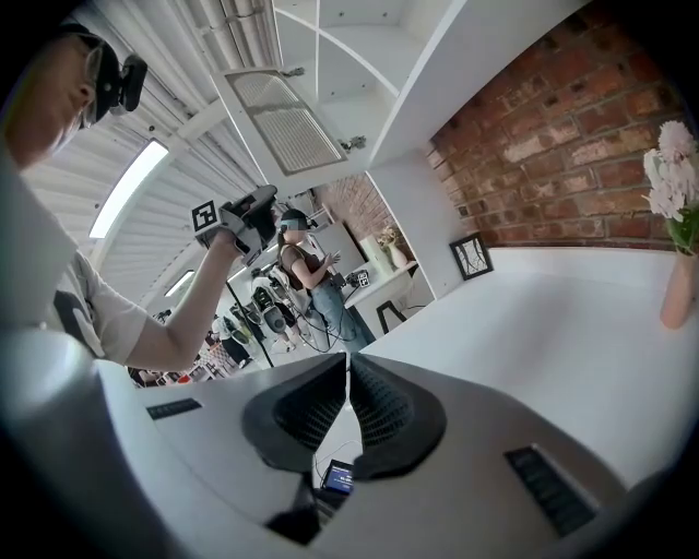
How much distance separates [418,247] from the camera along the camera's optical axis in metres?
0.519

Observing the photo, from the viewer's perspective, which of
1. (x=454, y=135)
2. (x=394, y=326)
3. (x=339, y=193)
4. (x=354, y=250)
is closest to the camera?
(x=454, y=135)

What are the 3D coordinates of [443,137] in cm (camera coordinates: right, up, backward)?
(32.3, 47.6, -43.0)

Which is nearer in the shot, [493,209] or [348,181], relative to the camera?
[493,209]

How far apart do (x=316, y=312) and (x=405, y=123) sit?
1.221 meters

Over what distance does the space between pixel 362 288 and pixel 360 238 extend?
4.138 ft

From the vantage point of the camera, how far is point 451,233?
0.533 m

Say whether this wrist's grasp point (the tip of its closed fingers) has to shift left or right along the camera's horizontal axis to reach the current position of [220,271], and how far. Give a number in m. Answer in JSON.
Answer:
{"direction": "left", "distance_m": 0.261}

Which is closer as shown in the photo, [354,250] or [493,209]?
[493,209]

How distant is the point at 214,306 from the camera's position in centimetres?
29.6

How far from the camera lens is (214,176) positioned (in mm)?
1695

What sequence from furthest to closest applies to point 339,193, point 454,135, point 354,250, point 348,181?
point 354,250
point 339,193
point 348,181
point 454,135

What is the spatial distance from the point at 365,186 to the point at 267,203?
3.609 ft

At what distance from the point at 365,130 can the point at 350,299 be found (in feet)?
3.279

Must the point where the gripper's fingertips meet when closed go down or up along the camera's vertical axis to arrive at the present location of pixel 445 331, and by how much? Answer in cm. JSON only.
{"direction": "down", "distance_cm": 10.7}

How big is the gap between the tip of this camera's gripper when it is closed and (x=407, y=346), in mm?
418

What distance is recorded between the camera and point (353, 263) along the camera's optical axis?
104.25 inches

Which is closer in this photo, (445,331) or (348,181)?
(445,331)

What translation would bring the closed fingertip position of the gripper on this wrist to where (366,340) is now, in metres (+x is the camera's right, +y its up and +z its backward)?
(0.137, -0.493, -1.199)

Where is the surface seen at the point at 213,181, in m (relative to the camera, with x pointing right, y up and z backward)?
(-1.953, 1.316, -1.772)

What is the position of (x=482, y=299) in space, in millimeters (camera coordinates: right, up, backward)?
(393, -77, -417)

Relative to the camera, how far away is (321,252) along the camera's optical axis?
2564 millimetres

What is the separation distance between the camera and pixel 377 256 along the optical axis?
3.885 ft

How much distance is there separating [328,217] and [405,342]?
3121 mm

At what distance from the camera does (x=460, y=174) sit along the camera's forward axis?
0.479 meters

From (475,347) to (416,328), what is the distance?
0.665 ft

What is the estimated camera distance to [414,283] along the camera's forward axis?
0.990 metres
